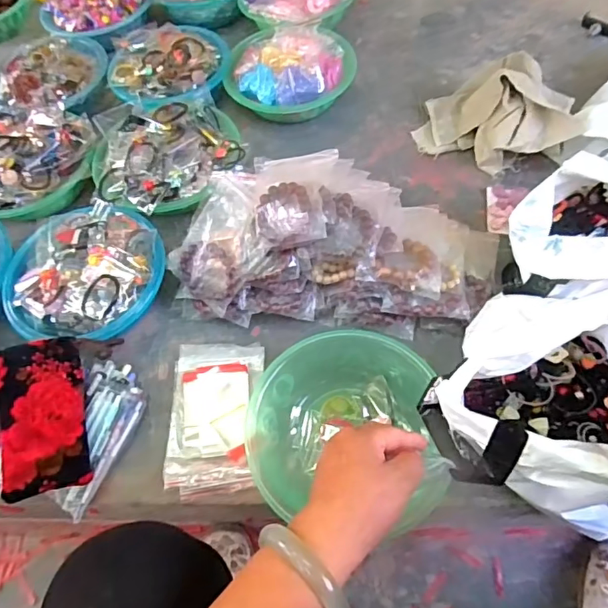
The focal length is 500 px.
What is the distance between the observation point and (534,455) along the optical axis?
45.8 cm

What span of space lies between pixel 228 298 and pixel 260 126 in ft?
1.30

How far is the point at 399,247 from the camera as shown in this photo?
0.65 m

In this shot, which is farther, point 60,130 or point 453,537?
point 60,130

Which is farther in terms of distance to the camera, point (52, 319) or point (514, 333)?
point (52, 319)

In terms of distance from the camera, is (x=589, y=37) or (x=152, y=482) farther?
(x=589, y=37)

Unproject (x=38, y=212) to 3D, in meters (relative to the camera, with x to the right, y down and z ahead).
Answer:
(-0.430, -0.149, 0.807)

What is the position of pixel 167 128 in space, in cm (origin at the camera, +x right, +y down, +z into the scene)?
(-22.0, -28.2, 79.5)

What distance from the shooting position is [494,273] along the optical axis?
0.72 meters

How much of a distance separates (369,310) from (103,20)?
2.740 feet

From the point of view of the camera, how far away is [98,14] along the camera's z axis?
39.26 inches

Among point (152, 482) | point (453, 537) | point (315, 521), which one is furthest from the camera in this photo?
point (453, 537)

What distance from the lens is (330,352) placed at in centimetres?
64.5

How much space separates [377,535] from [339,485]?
0.04m

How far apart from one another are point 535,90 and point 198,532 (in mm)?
880

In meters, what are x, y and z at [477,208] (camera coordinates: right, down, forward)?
(0.280, -0.154, 0.797)

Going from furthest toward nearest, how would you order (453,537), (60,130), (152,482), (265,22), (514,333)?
(265,22)
(60,130)
(453,537)
(152,482)
(514,333)

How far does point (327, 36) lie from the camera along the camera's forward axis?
0.91m

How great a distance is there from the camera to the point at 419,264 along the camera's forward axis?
2.151ft

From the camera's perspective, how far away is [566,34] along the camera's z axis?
3.367ft

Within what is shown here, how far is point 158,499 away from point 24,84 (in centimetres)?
78.2

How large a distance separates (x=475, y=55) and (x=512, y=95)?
0.24m

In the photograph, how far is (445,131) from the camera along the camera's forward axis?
0.86m
